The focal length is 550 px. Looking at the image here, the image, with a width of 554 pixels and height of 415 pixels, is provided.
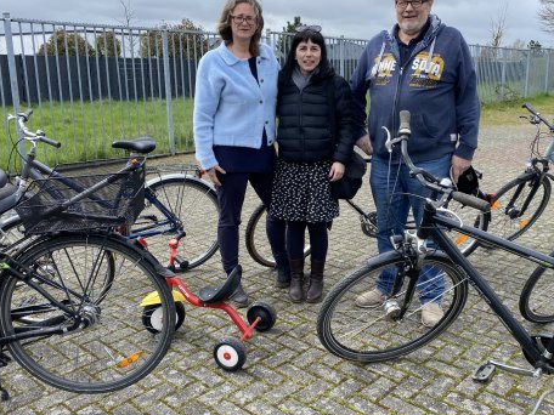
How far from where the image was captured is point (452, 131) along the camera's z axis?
3382mm

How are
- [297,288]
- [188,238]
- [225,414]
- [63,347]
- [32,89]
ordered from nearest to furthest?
1. [225,414]
2. [63,347]
3. [297,288]
4. [188,238]
5. [32,89]

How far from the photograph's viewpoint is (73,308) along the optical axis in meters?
2.75

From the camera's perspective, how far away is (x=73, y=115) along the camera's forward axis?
27.7 ft

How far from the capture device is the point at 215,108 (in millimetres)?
3484

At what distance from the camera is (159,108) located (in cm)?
961

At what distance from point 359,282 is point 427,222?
48cm

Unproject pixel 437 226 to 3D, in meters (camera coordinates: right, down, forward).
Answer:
(0.81, 0.10, 2.79)

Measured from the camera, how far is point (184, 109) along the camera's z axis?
32.8 feet

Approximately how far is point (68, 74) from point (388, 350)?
6.94 meters

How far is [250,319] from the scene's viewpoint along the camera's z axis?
3.47 metres

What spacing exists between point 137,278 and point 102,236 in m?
0.32

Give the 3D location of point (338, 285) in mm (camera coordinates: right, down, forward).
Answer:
(328, 419, 2954)

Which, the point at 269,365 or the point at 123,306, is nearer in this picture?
the point at 269,365

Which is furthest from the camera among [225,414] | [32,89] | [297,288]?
[32,89]

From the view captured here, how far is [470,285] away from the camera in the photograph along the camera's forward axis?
3030 millimetres

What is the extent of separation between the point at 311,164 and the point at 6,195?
183 cm

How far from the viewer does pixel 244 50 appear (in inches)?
137

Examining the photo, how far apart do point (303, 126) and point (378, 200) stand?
716 millimetres

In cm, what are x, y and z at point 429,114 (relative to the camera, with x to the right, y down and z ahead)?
(90, -55, 329)

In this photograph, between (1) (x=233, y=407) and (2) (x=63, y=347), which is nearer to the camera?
(1) (x=233, y=407)

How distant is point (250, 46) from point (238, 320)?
1.70 meters

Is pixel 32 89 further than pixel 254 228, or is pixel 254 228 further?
pixel 32 89
